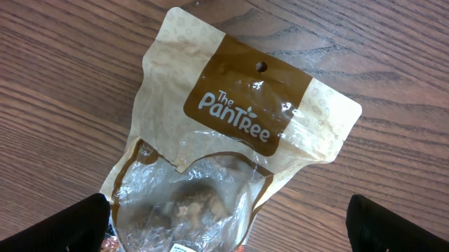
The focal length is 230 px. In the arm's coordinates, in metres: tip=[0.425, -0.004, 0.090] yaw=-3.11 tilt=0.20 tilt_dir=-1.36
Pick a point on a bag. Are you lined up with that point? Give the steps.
Bag: pixel (239, 120)
Where the gripper would land: (227, 150)
Gap right in the picture: about 0.009 m
Gap up in the picture: about 0.022 m
Picture right, in the arm's axes = (cos(yaw), sin(yaw)) = (cos(-3.11), sin(-3.11)) = (-1.000, -0.032)
Picture up, in the arm's axes = (-sin(yaw), cos(yaw)) = (0.032, -1.000)
Move = gap right * picture right + gap up * picture up = 0.009 * (-1.000, -0.032) + 0.022 * (0.032, -1.000) = (-0.008, -0.022) m
New position = tip + move = (0.425, -0.004) + (-0.008, -0.022) = (0.417, -0.026) m
Length of the move = sqrt((-0.008)^2 + (-0.022)^2) = 0.023 m
Lined up (within 0.02 m)? 0.023 >= 0.02, so no
